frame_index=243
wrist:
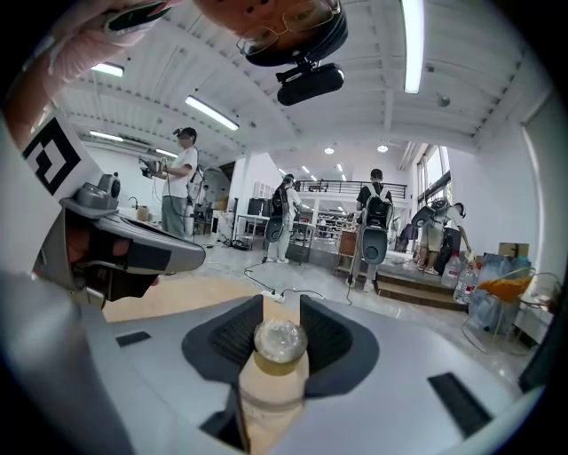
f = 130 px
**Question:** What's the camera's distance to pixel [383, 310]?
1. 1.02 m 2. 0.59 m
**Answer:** 1. 1.02 m

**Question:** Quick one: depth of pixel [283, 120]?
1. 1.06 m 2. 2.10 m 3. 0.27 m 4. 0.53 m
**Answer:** 2. 2.10 m

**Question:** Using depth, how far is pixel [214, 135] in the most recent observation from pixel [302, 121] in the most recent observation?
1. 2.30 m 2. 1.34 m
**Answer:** 1. 2.30 m

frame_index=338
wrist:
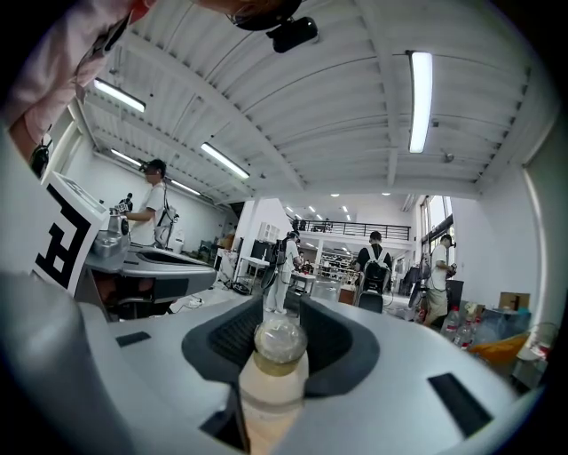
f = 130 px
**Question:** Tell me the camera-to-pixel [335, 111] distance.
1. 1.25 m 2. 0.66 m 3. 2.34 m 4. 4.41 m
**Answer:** 1. 1.25 m

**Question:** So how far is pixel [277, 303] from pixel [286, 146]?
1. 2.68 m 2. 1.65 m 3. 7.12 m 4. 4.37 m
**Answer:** 1. 2.68 m

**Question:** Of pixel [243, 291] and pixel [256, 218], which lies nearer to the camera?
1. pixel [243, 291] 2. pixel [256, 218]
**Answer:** 1. pixel [243, 291]

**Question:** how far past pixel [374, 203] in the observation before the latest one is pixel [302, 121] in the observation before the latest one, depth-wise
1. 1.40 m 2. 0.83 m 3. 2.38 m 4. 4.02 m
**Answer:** 2. 0.83 m

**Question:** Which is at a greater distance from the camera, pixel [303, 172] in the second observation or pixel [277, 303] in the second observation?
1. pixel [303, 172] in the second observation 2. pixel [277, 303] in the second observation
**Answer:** 1. pixel [303, 172] in the second observation

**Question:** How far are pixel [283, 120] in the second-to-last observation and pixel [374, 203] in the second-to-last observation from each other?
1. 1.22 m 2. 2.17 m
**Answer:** 2. 2.17 m

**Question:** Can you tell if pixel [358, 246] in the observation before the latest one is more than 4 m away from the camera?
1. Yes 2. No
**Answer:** 2. No

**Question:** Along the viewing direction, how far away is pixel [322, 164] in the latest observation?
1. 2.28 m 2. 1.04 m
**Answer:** 1. 2.28 m

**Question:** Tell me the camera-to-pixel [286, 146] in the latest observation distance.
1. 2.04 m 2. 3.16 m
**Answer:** 1. 2.04 m

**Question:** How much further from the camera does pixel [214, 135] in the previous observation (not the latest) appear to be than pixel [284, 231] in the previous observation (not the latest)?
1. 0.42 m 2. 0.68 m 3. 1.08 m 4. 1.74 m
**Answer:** 2. 0.68 m

